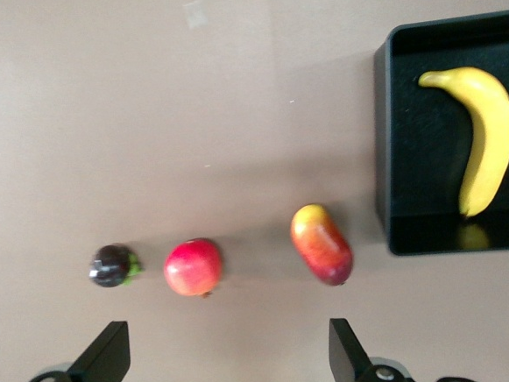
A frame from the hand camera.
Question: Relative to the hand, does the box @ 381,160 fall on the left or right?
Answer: Right.

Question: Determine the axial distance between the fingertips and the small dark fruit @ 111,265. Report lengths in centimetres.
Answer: It's 31.4 cm.

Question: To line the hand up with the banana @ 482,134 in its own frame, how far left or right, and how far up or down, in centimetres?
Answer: In the gripper's own frame, pointing the fingers straight at the banana @ 482,134 calls for a shift of 28.8 cm to the right and 11.9 cm up.

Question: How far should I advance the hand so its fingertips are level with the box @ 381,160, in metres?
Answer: Roughly 0.255 m ahead of the tips.

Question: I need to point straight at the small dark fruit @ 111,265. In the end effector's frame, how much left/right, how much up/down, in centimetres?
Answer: Go 19.1 cm to the left and 6.1 cm down.

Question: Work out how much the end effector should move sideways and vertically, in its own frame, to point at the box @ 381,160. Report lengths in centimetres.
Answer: The alignment correction needed for the box @ 381,160 in the gripper frame is 16.6 cm to the right and 8.7 cm up.

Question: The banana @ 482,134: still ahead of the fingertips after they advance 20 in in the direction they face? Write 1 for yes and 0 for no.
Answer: 0

